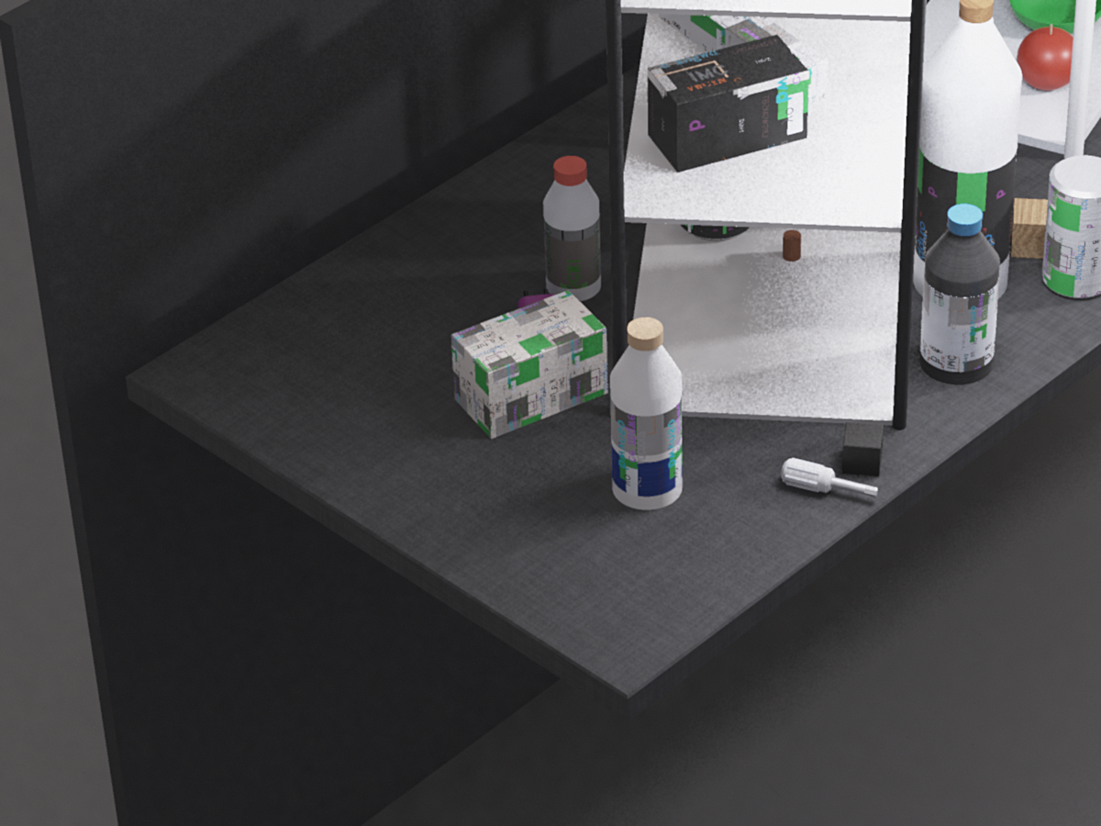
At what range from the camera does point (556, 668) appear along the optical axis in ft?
9.618

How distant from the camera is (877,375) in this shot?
318.2cm

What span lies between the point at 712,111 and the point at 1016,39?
65.7 centimetres

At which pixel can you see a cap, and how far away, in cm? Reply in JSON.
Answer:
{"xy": [792, 245], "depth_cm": 330.6}

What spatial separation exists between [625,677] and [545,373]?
13.80 inches

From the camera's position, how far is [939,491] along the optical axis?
14.483 ft

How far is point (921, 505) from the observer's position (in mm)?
4395

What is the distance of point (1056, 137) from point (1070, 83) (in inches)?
3.16

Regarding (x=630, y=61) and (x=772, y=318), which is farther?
(x=630, y=61)

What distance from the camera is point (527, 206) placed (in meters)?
3.410

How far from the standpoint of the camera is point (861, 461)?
3073 mm

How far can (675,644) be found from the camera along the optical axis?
2.921m

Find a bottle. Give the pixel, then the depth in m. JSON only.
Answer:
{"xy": [960, 301], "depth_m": 3.118}

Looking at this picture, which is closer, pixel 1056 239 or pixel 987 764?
pixel 1056 239

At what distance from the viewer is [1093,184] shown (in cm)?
320.3

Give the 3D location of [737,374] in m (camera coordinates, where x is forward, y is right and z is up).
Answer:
(3.188, 0.170, 0.035)

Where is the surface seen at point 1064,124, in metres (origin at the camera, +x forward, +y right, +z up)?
(3.474, 0.509, 0.286)

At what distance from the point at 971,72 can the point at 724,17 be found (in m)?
0.234

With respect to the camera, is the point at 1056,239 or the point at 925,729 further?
the point at 925,729
